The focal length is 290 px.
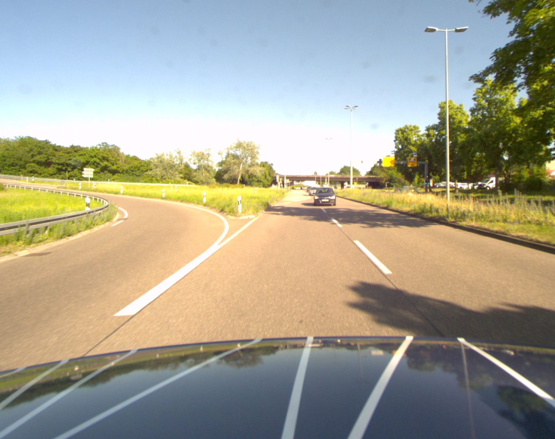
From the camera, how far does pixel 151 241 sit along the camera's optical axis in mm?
10464

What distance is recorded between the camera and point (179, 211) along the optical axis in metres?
21.9

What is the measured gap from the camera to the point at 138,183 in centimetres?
6531

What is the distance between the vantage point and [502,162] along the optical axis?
34798 millimetres

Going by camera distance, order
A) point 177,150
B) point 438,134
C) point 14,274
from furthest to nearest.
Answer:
point 177,150 > point 438,134 > point 14,274

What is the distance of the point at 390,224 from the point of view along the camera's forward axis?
1197 centimetres

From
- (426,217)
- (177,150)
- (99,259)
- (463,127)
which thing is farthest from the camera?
(177,150)

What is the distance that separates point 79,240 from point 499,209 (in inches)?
612

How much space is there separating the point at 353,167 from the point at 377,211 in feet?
111

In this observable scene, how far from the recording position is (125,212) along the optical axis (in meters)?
22.3

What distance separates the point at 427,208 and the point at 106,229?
599 inches

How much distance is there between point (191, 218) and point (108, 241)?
20.2ft

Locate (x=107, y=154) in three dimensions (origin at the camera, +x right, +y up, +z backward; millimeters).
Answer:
(-39850, 15807, -74009)

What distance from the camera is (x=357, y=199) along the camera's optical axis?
91.5 ft

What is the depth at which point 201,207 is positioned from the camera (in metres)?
24.3

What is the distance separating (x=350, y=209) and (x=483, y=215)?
9454mm

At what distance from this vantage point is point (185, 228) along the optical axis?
43.6ft

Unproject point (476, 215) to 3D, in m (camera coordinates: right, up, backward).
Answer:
(7.61, 0.14, -10.37)

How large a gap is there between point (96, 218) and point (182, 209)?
8.32 metres

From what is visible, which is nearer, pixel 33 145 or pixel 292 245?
pixel 292 245

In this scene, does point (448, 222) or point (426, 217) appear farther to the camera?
point (426, 217)

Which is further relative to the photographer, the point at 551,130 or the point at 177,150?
the point at 177,150

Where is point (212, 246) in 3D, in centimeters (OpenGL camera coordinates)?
(-182, -74, -899)
